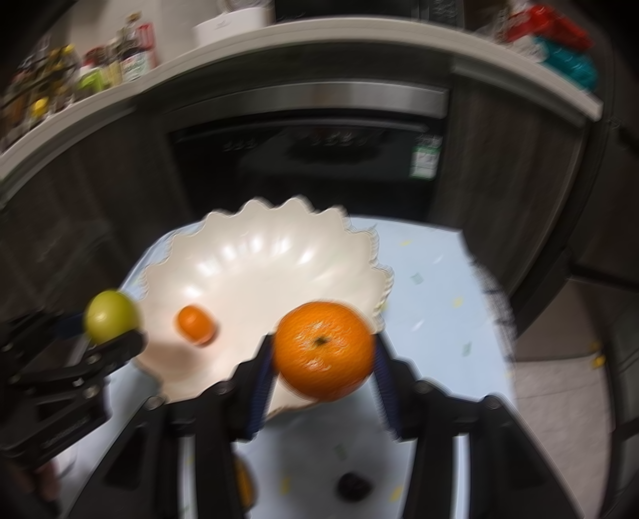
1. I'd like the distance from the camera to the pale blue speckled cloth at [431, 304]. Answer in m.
~0.276 m
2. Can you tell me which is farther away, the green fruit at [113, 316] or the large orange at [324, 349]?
the green fruit
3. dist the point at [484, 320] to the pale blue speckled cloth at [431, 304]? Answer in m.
~0.071 m
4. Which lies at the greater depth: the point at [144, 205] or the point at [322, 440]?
the point at [144, 205]
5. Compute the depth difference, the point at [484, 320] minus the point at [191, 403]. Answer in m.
~0.179 m
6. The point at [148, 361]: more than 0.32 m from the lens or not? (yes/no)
no
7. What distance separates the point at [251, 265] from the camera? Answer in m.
~0.327 m
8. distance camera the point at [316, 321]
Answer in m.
~0.099 m
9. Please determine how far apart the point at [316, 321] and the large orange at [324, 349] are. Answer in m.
~0.013 m
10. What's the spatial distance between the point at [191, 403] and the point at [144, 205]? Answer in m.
~0.586 m
